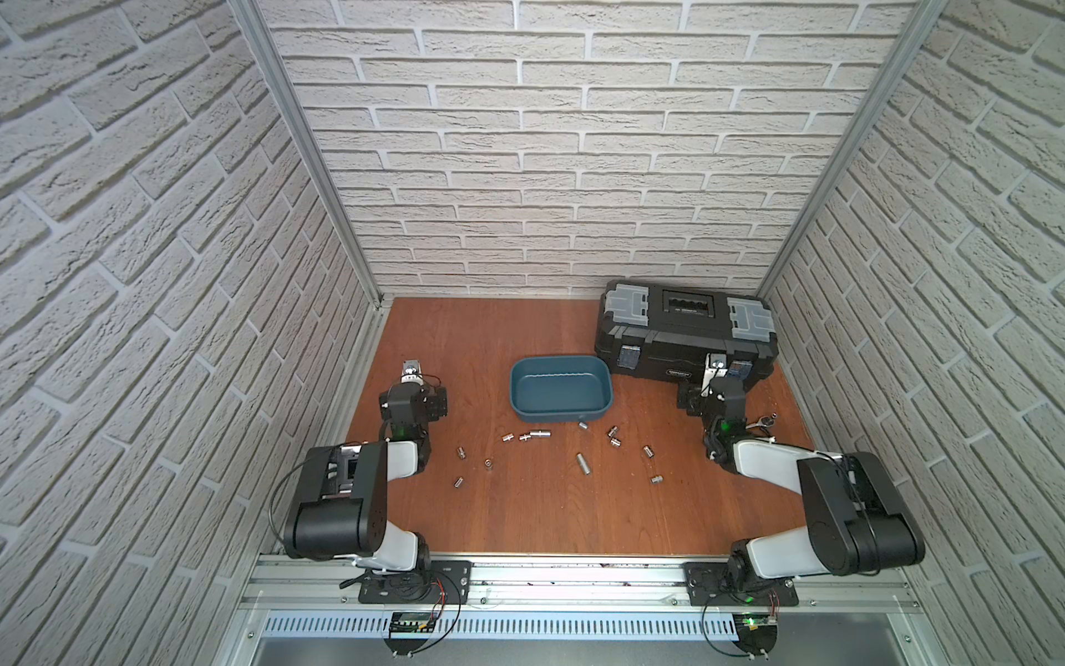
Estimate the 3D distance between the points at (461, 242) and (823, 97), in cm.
89.3
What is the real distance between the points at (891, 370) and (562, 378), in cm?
68.7
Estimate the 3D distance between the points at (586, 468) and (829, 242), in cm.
78.9
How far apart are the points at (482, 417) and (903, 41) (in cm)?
112.6
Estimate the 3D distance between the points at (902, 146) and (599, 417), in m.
0.813
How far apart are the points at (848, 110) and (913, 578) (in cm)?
93.4
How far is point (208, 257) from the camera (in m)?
0.640
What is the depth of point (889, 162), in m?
0.798
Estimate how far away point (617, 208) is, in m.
1.036
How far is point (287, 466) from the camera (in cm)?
86.0
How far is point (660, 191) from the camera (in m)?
0.997
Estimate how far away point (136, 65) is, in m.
0.524
